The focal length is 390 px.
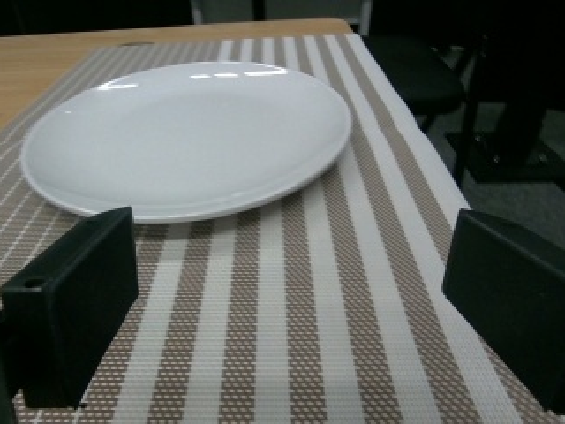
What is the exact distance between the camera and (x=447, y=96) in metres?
0.732

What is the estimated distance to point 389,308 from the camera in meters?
0.152

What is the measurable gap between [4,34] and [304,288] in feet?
5.291

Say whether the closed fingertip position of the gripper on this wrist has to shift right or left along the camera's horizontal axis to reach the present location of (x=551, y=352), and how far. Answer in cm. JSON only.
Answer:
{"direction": "right", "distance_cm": 4.6}

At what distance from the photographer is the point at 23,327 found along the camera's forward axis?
0.194 feet

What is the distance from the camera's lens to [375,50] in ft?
2.930

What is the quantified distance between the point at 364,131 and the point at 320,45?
192mm

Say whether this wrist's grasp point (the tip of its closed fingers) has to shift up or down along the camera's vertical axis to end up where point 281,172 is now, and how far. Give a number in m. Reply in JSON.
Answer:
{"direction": "up", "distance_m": 0.028}

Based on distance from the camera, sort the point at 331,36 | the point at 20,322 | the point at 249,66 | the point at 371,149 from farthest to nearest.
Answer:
the point at 331,36 > the point at 249,66 > the point at 371,149 > the point at 20,322

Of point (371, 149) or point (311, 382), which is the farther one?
point (371, 149)

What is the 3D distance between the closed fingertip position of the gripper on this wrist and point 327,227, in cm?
7.8

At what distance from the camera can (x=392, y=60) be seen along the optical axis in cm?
83.5

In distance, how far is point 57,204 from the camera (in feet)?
0.565

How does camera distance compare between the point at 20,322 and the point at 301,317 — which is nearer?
the point at 20,322

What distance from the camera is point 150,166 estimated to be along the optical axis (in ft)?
0.731

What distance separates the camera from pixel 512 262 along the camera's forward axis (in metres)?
0.078

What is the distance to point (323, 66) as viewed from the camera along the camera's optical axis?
1.170ft

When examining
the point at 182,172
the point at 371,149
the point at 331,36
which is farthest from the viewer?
the point at 331,36

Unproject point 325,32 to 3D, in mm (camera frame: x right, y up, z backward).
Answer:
(49, 206, -444)

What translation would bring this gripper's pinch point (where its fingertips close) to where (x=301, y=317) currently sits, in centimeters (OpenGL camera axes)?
(0.7, -3.4, -3.6)

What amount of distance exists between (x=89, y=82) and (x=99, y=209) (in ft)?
0.742

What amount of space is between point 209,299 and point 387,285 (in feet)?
0.239

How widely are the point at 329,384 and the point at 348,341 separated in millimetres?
18

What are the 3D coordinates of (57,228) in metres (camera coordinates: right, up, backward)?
(-0.116, -0.009, -0.188)

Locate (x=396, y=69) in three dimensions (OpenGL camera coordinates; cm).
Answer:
(22.9, 28.8, -79.5)

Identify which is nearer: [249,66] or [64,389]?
[64,389]

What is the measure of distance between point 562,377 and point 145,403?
0.368ft
